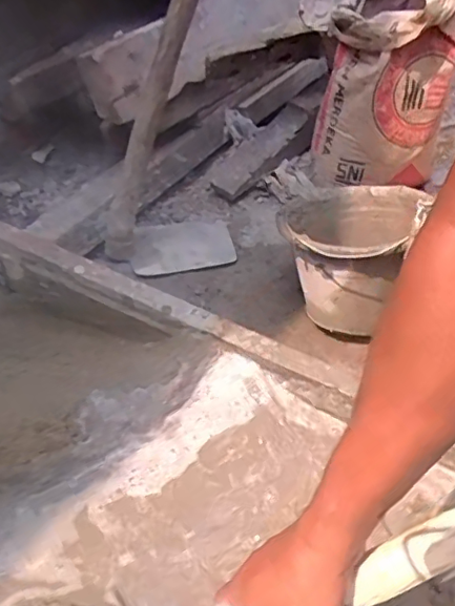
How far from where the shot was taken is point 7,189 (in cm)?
143.9

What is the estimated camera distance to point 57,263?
1075mm

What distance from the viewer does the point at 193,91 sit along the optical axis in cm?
142.8

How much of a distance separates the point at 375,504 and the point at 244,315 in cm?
78.4

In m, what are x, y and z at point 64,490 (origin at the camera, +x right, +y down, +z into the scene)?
(-0.226, 0.262, 0.820)

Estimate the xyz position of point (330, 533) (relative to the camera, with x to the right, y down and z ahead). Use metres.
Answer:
(0.069, 0.155, 0.385)

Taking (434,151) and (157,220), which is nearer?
(157,220)

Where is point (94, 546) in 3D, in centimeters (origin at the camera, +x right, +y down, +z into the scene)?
(-17.1, 31.3, 75.2)

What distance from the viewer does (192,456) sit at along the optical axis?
0.838 metres

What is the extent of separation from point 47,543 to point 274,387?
0.381 meters

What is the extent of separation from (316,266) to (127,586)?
1.889ft

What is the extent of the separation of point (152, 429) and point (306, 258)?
0.390 metres

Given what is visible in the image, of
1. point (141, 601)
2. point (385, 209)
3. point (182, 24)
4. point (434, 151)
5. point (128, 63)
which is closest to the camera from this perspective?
point (141, 601)

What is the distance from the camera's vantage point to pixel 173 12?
994mm

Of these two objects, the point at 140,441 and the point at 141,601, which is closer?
the point at 141,601

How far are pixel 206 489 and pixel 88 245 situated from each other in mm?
628

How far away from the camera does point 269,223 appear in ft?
4.568

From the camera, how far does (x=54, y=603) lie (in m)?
0.677

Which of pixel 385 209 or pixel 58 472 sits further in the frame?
pixel 385 209

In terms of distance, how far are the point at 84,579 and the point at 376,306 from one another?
62.1 centimetres

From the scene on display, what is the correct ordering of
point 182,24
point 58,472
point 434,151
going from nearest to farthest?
1. point 58,472
2. point 182,24
3. point 434,151

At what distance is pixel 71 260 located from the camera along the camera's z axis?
1.075 m

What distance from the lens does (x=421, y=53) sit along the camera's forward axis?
119.9 centimetres
